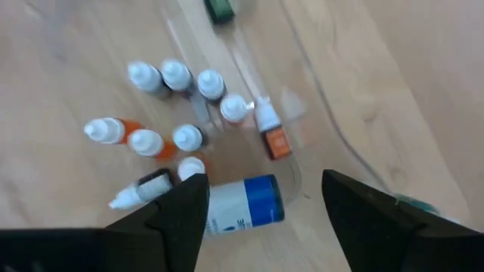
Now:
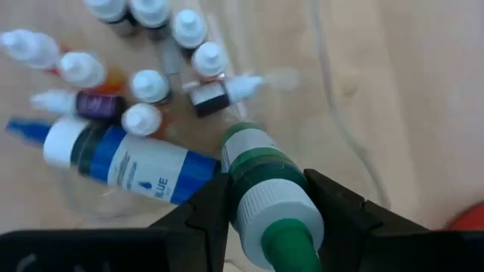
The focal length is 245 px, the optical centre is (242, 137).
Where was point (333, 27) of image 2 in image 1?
[344, 62]
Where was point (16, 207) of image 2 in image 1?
hidden
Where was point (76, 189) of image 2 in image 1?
hidden
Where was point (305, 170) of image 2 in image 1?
on the gripper
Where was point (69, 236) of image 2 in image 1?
on the gripper
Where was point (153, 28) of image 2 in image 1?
[186, 89]
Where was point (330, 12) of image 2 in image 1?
[339, 49]
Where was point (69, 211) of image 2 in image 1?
hidden
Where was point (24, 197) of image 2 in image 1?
hidden
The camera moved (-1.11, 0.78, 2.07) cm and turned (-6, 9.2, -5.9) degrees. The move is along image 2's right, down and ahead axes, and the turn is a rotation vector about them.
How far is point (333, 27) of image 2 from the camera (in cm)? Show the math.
In image 1: (344, 62)
Lens distortion: small
With the camera's turn undone = (344, 62) rotated by (6, -9.2, 5.9) degrees = (311, 47)
Disparity in x = 311 - 333 = -22 px
Pixels from centre = 311 - 242 = 69 px
Depth = (focal length * move right - pixels from centre * move ahead) / disparity = (245 * (-1.11) - 69 * 2.07) / (-22) = (-271.95 - 142.83) / (-22) = -414.78 / (-22) = 18.9 cm
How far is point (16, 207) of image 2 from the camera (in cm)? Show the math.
In image 1: hidden, so can't triangulate
Depth by eye ≈ 15.8 cm
